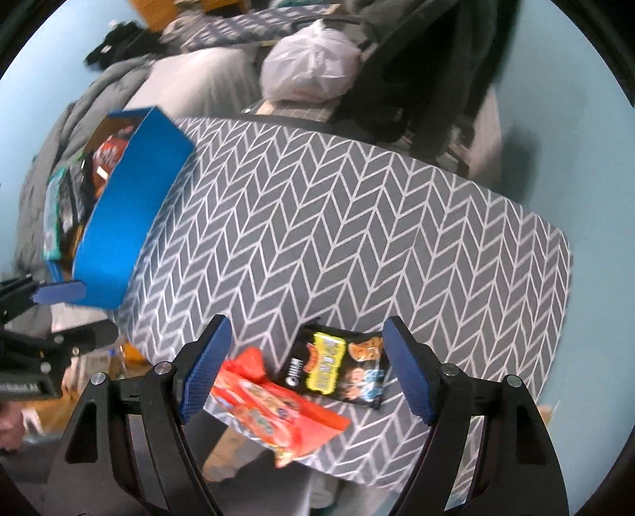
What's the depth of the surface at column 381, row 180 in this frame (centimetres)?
~27 centimetres.
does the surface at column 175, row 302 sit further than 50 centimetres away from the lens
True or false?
False.
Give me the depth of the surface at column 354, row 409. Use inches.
~9 inches.
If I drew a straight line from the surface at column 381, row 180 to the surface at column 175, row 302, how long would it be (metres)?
~0.30 metres.
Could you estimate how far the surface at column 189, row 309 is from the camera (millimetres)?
~282 millimetres.
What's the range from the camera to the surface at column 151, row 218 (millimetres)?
~324 millimetres.
